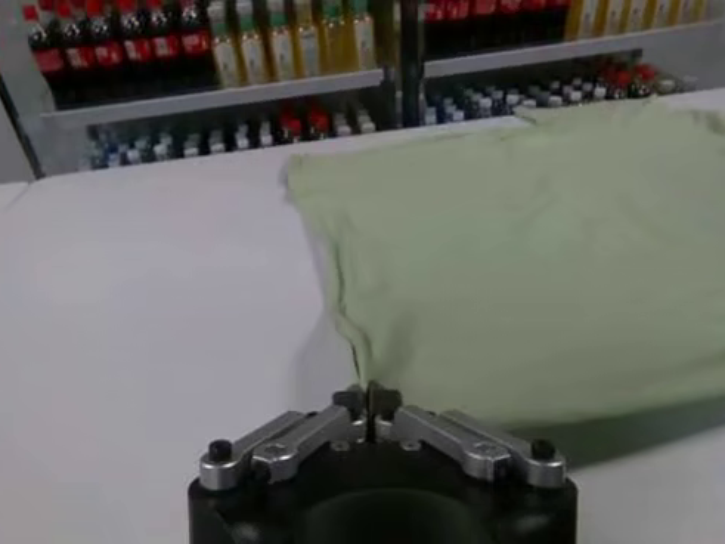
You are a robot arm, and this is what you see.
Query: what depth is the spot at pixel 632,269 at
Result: 39.6 cm
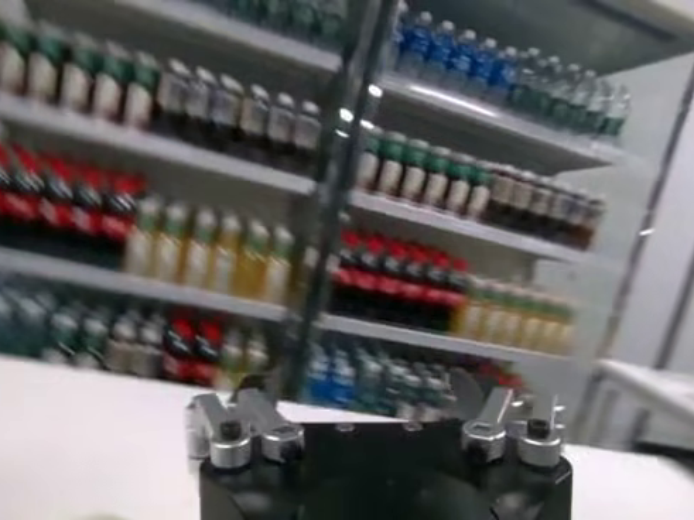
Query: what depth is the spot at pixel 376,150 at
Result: 133.9 cm
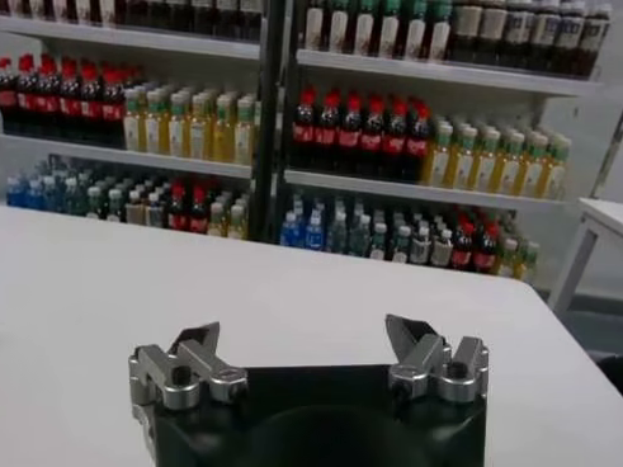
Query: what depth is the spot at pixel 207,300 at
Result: 50.3 cm
